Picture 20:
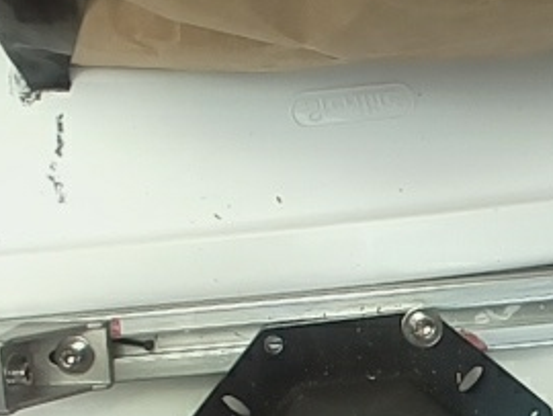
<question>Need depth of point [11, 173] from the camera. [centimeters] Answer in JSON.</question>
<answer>{"value_cm": 28}</answer>
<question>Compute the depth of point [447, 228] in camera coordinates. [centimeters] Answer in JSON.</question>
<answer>{"value_cm": 27}</answer>
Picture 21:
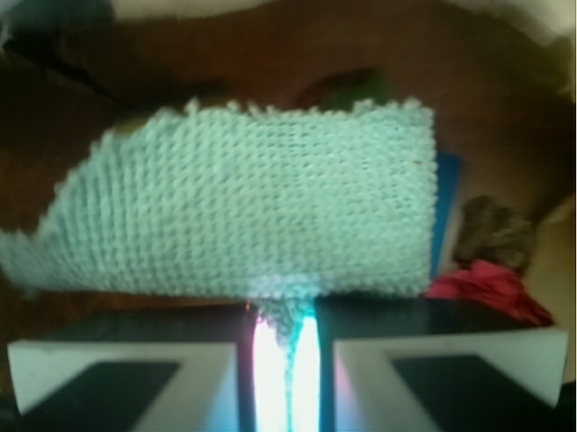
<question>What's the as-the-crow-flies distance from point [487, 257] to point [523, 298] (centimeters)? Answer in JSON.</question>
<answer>{"value_cm": 2}</answer>
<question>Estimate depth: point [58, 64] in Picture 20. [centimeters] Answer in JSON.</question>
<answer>{"value_cm": 27}</answer>
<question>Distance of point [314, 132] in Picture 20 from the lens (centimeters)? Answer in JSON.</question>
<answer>{"value_cm": 28}</answer>
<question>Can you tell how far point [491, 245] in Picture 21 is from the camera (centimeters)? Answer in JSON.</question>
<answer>{"value_cm": 11}</answer>
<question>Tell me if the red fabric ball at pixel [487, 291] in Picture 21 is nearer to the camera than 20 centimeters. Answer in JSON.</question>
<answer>{"value": true}</answer>
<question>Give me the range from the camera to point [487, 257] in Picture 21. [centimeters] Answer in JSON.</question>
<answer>{"value_cm": 11}</answer>
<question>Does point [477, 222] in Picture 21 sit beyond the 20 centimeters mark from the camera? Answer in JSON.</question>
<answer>{"value": false}</answer>
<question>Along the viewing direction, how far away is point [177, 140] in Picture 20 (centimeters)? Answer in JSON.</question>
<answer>{"value_cm": 28}</answer>
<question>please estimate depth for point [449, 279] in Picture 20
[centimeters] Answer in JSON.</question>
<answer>{"value_cm": 28}</answer>
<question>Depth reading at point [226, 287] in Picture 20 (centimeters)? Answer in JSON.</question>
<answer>{"value_cm": 28}</answer>
